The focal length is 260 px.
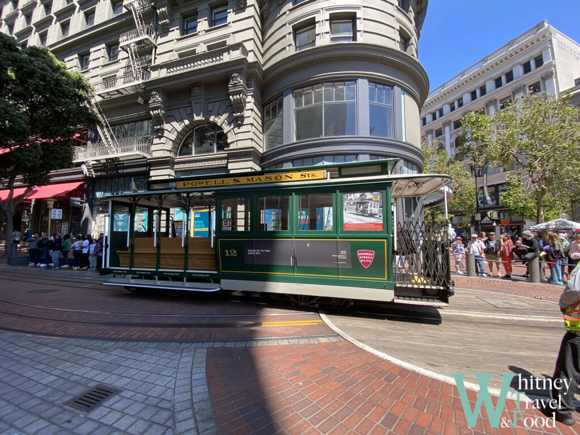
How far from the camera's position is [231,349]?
13.7 feet

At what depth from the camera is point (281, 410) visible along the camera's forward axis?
2695 mm

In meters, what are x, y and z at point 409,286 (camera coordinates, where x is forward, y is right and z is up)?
(5.54, 2.60, -1.49)

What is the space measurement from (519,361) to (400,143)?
11.5 metres

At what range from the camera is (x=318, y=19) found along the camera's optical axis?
543 inches

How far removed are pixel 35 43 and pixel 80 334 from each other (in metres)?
31.4

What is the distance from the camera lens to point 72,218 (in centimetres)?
1958

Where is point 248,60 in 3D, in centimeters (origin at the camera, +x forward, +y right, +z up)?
(1459, -235, 895)

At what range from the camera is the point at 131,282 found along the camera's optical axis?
7.86 metres

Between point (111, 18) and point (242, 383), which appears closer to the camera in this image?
point (242, 383)

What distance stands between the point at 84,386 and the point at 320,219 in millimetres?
4807

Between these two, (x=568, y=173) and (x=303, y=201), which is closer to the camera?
(x=303, y=201)

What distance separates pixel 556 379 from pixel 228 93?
16261 millimetres

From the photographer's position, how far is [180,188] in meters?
7.49

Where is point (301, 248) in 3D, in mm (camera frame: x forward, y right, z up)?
(6109, 278, -739)

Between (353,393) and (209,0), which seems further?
(209,0)

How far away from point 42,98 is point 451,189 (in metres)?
19.7

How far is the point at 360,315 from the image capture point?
6012 mm

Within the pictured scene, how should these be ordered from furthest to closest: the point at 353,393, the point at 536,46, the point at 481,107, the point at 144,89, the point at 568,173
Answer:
the point at 481,107 > the point at 536,46 > the point at 144,89 > the point at 568,173 > the point at 353,393

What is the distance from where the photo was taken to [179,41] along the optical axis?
16.6m

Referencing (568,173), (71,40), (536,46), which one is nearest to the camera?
(568,173)

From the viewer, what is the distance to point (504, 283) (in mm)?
9977

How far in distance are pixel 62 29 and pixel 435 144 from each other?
4307 centimetres
